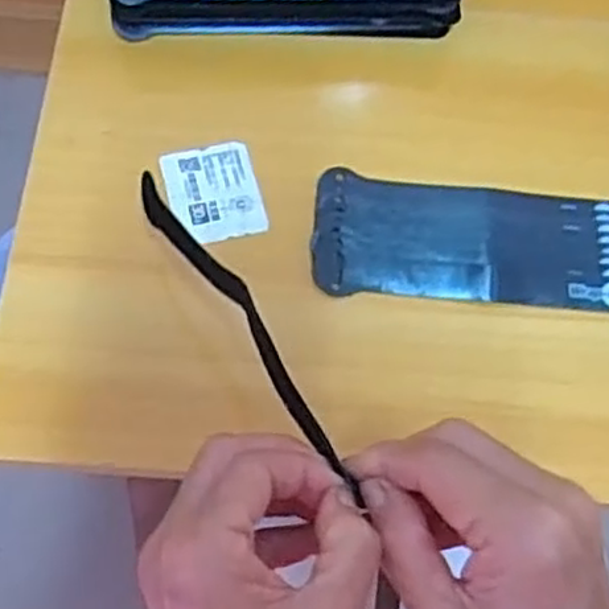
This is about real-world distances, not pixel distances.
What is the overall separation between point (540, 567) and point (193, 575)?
10.0 centimetres

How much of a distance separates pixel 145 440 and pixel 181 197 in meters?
0.14

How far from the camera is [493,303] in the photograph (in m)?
0.47

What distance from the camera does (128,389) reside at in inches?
17.23

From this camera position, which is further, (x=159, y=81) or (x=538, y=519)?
(x=159, y=81)

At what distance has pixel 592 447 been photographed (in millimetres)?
439

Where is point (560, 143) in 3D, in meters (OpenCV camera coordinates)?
(0.148, -0.093, 0.513)

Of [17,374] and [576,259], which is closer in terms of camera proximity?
[17,374]

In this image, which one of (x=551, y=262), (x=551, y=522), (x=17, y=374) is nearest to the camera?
(x=551, y=522)

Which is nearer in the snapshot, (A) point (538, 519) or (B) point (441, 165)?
(A) point (538, 519)

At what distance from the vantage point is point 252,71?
511 millimetres

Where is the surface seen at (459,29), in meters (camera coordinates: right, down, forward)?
(0.095, -0.170, 0.545)

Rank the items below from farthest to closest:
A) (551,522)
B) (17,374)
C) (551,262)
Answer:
1. (551,262)
2. (17,374)
3. (551,522)

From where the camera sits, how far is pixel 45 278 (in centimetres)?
45.1

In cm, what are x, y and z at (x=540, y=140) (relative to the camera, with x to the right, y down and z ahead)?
(13.7, -9.5, 51.3)

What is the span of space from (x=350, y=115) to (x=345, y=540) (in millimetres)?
289

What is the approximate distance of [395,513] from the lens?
0.965 feet

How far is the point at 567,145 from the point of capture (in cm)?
51.2

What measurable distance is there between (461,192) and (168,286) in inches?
6.77

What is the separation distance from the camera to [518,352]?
0.45 m

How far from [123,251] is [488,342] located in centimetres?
19.5

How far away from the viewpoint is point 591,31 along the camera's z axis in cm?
55.8
